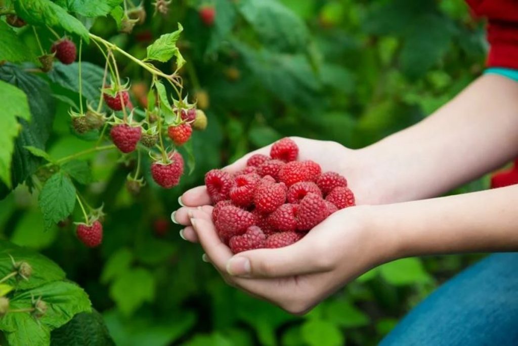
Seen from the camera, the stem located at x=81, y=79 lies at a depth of 58 cm.
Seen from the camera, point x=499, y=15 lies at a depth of 70 cm.
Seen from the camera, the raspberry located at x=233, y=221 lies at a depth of 58 cm.
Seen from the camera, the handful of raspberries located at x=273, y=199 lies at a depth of 60 cm.
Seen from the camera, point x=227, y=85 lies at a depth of 83 cm.
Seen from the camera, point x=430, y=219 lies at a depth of 57 cm.
